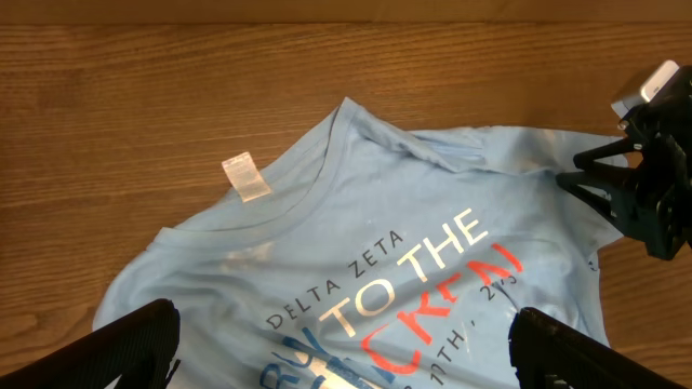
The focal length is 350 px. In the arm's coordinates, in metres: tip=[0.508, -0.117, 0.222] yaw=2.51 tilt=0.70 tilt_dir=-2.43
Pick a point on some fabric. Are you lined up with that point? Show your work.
Fabric: pixel (349, 282)
Where the gripper would land, going straight down: (296, 288)
Error right in the picture ≈ 0.047 m
Error up in the picture ≈ 0.006 m
Picture right, in the arm's axes = (cos(yaw), sin(yaw)) = (cos(2.51), sin(2.51)) = (-0.807, 0.590)
Picture up, in the arm's axes = (-sin(yaw), cos(yaw)) = (-0.590, -0.807)
Move = error right × picture right + error up × picture up = 0.047 × (-0.807, 0.590) + 0.006 × (-0.590, -0.807) = (-0.041, 0.023) m
Goal = tip + move = (0.508, -0.117) + (-0.041, 0.023) = (0.467, -0.094) m
Length of the move = √((-0.041)² + 0.023²) = 0.047 m
Lined up (within 0.02 m)? 0.047 ≥ 0.02, so no
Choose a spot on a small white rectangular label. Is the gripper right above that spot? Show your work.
Small white rectangular label: pixel (241, 171)
Where the gripper would land, going straight down: (296, 288)
Error right in the picture ≈ -0.055 m
Error up in the picture ≈ 0.105 m
Picture right, in the arm's axes = (cos(yaw), sin(yaw)) = (cos(2.51), sin(2.51)) = (-0.807, 0.590)
Picture up, in the arm's axes = (-sin(yaw), cos(yaw)) = (-0.590, -0.807)
Move = error right × picture right + error up × picture up = -0.055 × (-0.807, 0.590) + 0.105 × (-0.590, -0.807) = (-0.018, -0.117) m
Goal = tip + move = (0.508, -0.117) + (-0.018, -0.117) = (0.490, -0.234) m
Length of the move = √((-0.018)² + (-0.117)²) = 0.118 m
Lined up (within 0.02 m)? 0.118 ≥ 0.02, so no
